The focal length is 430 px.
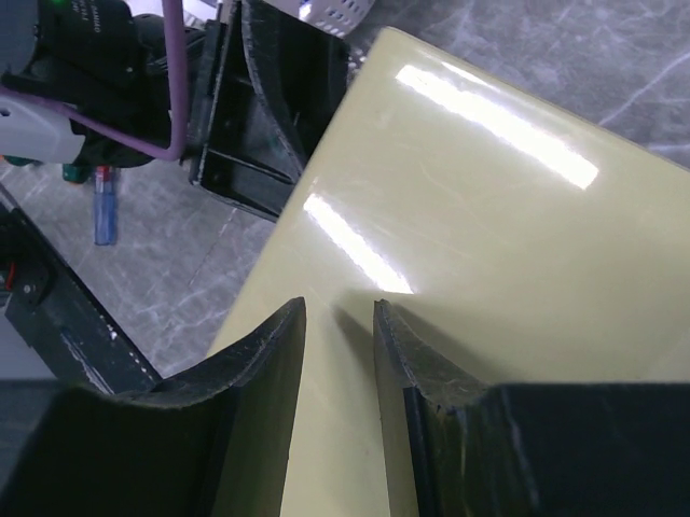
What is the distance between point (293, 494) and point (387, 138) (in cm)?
14.4

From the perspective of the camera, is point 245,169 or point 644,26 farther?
point 644,26

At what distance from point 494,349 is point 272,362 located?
0.07 m

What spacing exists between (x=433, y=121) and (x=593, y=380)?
0.09 m

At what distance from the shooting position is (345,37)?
351 millimetres

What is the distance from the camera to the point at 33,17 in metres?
0.20

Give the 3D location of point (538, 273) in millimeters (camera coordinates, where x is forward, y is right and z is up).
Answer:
(128, 56, -5)

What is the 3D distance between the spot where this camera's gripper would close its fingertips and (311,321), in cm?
2.2

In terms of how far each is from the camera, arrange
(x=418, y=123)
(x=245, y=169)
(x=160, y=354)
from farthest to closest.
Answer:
(x=160, y=354)
(x=245, y=169)
(x=418, y=123)

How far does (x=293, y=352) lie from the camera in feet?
0.42

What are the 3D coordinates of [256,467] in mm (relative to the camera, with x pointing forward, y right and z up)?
(83, -19, -42)

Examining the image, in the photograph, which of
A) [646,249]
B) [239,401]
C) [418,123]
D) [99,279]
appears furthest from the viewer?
[99,279]

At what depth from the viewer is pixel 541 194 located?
0.415ft

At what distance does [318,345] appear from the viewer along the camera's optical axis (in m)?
0.17

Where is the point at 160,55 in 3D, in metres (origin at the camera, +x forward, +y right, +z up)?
(0.253, -0.116, 0.121)

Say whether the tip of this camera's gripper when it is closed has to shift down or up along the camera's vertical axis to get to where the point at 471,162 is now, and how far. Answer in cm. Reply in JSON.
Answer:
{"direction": "up", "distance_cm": 4.9}

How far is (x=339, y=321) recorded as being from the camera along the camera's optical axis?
0.529ft

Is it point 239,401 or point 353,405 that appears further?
point 353,405

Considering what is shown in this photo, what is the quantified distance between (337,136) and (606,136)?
9.0 centimetres

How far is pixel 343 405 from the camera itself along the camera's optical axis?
0.523 feet

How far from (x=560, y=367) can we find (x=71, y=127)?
312mm

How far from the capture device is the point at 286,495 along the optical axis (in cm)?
17.1

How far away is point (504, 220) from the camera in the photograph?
132mm

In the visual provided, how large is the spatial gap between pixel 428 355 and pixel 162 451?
0.06m

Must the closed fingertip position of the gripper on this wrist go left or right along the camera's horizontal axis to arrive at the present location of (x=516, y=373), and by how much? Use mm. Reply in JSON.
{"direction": "right", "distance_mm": 56}

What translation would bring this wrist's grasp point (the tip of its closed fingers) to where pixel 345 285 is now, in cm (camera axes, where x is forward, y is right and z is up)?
(1.1, 0.2, 0.7)

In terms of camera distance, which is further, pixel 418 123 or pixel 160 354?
pixel 160 354
